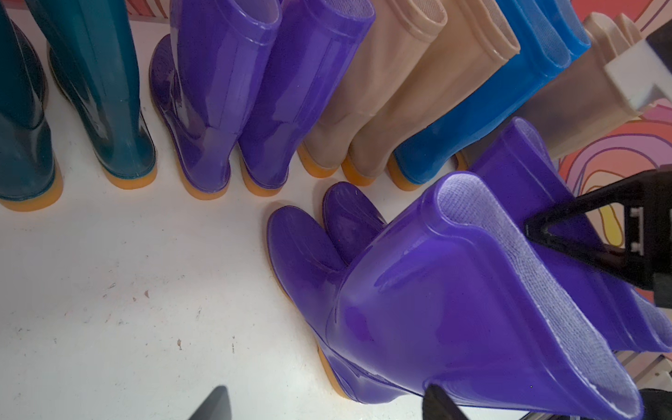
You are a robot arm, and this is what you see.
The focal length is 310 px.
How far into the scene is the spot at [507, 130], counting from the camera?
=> Around 25.5 centimetres
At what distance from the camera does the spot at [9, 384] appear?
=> Around 26.1 centimetres
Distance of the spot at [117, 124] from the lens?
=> Around 28.9 centimetres
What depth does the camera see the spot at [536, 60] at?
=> Around 34.1 centimetres
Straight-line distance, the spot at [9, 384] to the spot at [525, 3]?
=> Around 62.4 centimetres
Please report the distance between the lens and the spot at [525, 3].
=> Around 36.2 centimetres
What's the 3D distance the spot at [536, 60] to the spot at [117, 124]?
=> Around 42.3 centimetres
